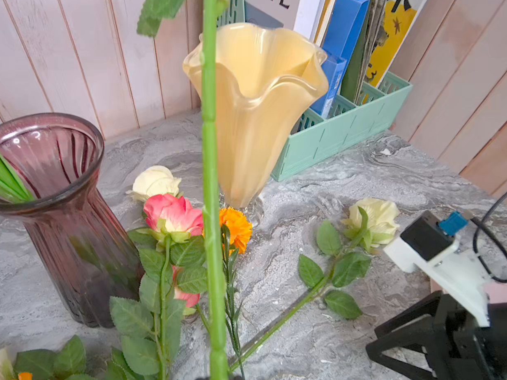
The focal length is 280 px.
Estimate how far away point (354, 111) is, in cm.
48.5
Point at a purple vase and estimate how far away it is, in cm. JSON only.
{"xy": [51, 146], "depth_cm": 22.9}
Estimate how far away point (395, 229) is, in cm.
41.4
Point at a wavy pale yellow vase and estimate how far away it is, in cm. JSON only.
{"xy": [267, 98], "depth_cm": 24.7}
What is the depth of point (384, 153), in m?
0.559
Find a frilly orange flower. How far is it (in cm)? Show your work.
Position in the image: (231, 218)
Edges: (226, 208), (246, 244)
Span in pixels = √((246 - 226)² + (244 - 208)²) = 41 px
Actual span ≈ 5.6 cm
Depth = focal length · actual span / span in pixels = 280 · 5.6 / 41 = 38.2 cm
